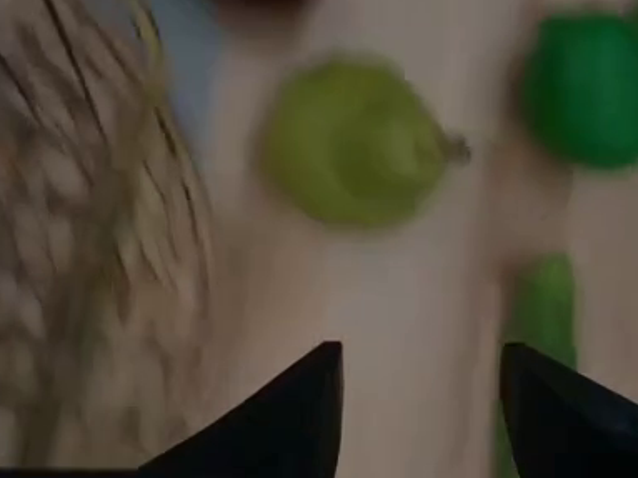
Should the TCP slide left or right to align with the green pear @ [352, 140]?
Left.
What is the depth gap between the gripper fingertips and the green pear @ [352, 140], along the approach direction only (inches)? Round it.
5 inches.
